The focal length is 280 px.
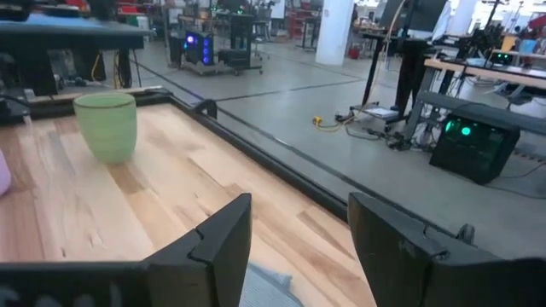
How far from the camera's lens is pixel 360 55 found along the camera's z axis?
6205mm

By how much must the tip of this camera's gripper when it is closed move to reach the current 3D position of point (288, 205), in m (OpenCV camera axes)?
(0.012, 0.058, 0.308)

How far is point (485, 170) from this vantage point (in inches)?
85.29

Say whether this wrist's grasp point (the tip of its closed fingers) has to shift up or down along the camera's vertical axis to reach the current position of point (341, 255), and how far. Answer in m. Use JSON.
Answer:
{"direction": "down", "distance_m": 0.105}

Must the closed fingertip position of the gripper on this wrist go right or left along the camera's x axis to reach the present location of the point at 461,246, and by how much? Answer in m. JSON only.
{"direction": "right", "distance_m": 0.033}

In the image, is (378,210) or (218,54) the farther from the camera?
(218,54)

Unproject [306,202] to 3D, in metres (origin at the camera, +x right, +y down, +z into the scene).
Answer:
(0.050, 0.074, 0.428)

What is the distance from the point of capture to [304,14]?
18.963 feet

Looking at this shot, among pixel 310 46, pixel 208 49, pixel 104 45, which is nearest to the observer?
pixel 104 45

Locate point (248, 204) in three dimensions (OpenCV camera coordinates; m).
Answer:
(-0.009, 0.017, 0.096)

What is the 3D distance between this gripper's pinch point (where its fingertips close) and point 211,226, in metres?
0.044

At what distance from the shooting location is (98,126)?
0.427 metres

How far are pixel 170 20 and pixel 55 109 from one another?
5466mm

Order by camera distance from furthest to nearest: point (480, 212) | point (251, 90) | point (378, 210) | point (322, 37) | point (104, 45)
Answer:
point (322, 37)
point (251, 90)
point (480, 212)
point (104, 45)
point (378, 210)

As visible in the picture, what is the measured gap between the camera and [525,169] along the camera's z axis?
2430 millimetres

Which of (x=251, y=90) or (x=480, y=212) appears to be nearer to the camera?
(x=480, y=212)

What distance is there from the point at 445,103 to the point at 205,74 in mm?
3630

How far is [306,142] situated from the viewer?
2.648m

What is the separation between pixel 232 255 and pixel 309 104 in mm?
3738

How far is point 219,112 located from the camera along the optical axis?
317.4cm

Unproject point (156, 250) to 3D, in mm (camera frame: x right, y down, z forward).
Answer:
(-136, 111, 319)

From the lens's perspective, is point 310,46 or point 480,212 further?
point 310,46

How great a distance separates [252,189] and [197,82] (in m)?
4.127

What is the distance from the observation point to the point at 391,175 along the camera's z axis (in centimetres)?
222.5

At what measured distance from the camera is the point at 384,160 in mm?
2451

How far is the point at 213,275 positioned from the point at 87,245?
0.335 meters

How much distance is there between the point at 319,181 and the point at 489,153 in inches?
53.42
